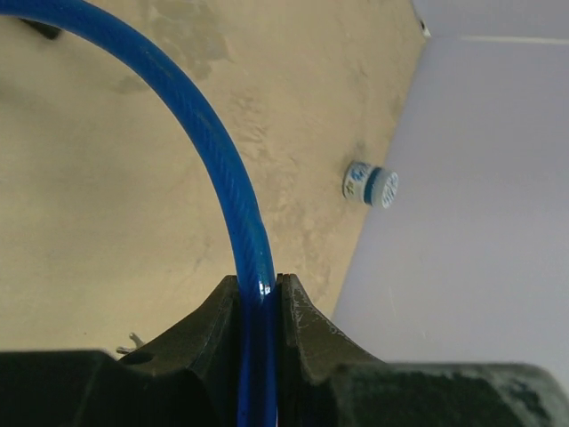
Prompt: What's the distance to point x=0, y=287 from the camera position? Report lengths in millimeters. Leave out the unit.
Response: 247

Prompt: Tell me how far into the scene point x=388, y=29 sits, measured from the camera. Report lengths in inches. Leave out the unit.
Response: 23.7

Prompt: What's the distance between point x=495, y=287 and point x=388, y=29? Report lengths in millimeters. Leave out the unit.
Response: 473

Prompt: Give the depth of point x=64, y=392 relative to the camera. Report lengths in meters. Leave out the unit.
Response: 0.031

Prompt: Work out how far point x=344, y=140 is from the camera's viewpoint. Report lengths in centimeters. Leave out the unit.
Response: 59.1

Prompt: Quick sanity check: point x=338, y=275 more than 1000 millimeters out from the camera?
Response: no

